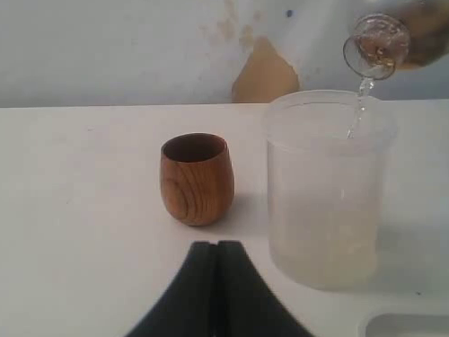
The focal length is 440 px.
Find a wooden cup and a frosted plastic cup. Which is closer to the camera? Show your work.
Wooden cup: pixel (197, 176), depth ≈ 40.3 cm
Frosted plastic cup: pixel (324, 172), depth ≈ 31.2 cm
Comparison: 31.2 < 40.3
Answer: frosted plastic cup
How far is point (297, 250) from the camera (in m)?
0.36
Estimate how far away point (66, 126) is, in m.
0.67
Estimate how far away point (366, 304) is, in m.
0.35
